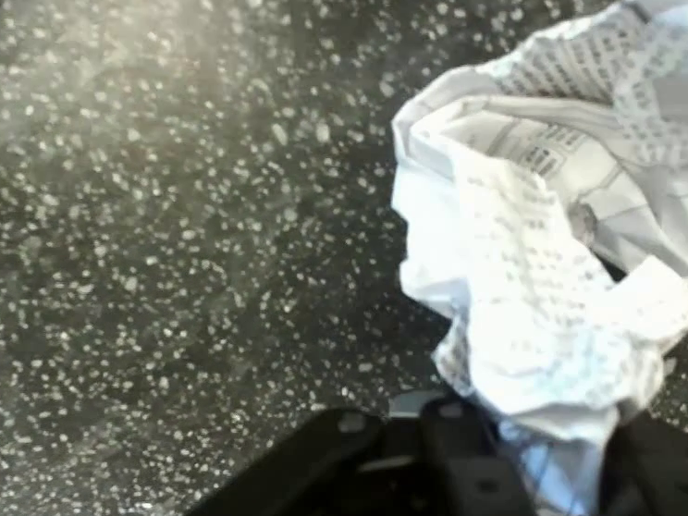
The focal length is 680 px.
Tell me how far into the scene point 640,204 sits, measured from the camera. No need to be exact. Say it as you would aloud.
One hundred thirty-nine millimetres
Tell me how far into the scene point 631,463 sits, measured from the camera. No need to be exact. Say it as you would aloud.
One hundred nine millimetres
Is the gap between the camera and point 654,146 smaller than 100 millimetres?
No
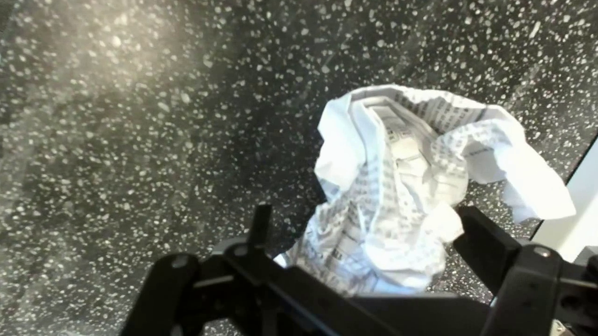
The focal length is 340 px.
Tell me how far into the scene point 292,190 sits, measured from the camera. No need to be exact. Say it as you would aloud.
One hundred seventy-three millimetres
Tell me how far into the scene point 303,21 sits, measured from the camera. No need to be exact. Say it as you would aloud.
One hundred thirty-three millimetres
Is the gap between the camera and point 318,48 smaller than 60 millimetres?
No
